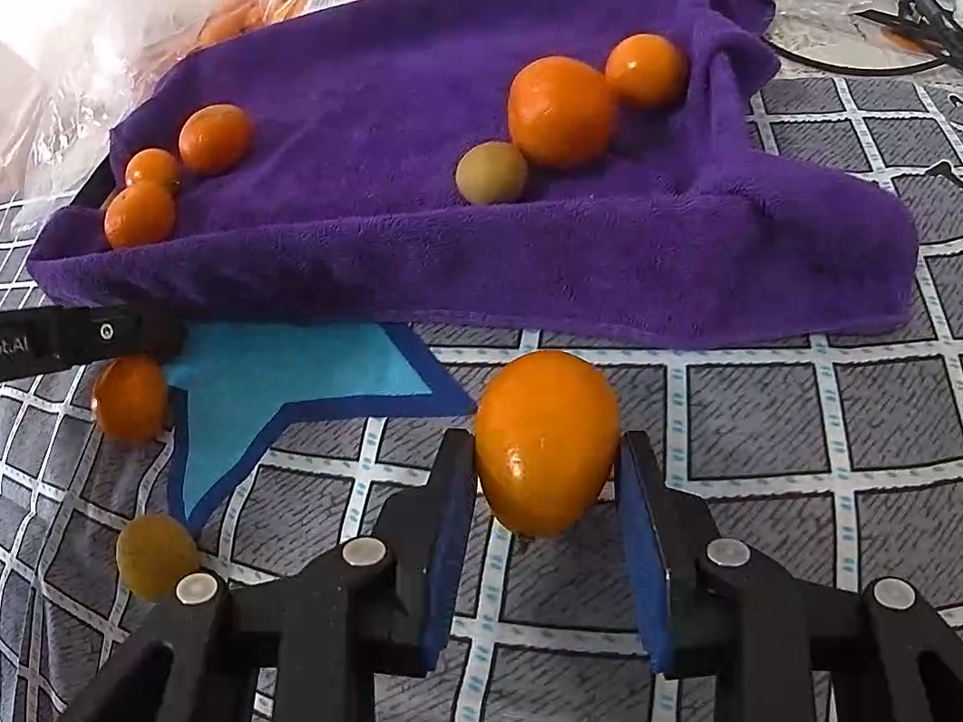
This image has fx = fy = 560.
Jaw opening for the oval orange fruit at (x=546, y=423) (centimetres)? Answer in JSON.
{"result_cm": 3.0}
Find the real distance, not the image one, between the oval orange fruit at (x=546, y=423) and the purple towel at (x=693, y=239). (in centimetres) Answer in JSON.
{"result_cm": 6.2}
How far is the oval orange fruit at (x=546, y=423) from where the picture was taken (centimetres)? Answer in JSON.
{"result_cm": 11.0}
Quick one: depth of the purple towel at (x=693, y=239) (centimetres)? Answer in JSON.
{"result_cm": 13.9}
